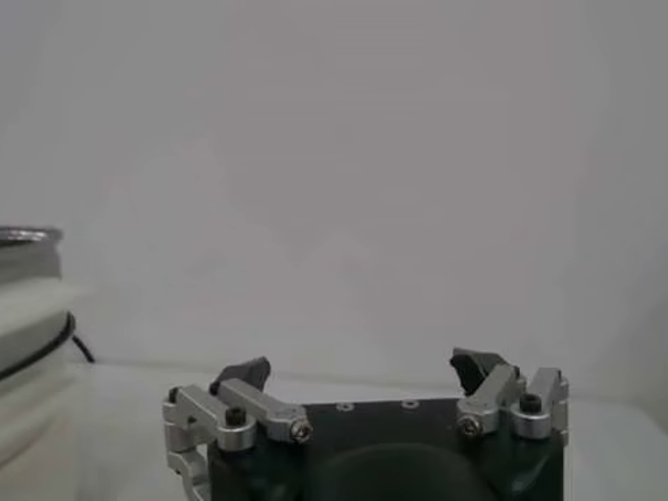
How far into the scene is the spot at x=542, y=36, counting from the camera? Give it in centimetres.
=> That's 47.4 cm.
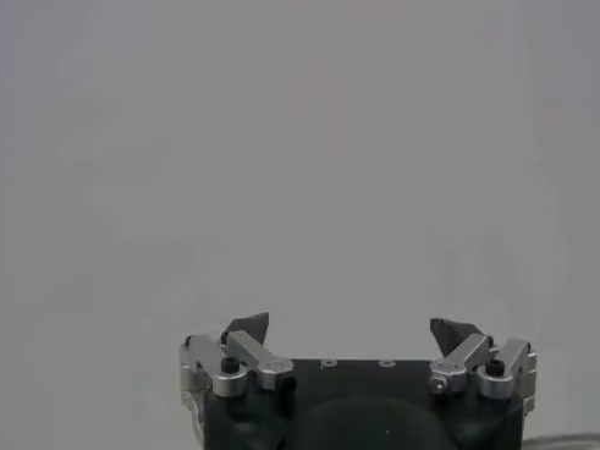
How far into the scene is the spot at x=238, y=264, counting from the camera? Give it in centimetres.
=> That's 52.5 cm.
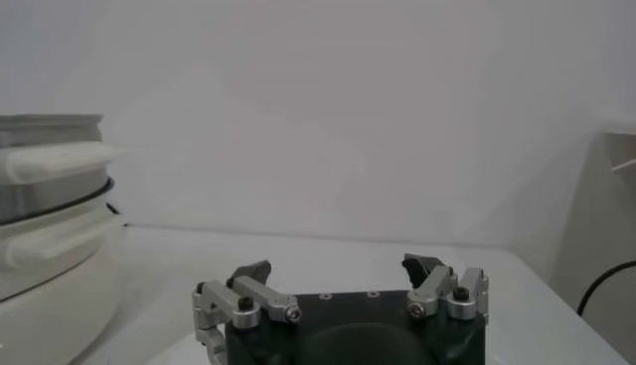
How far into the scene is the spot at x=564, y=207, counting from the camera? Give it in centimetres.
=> That's 54.3 cm.
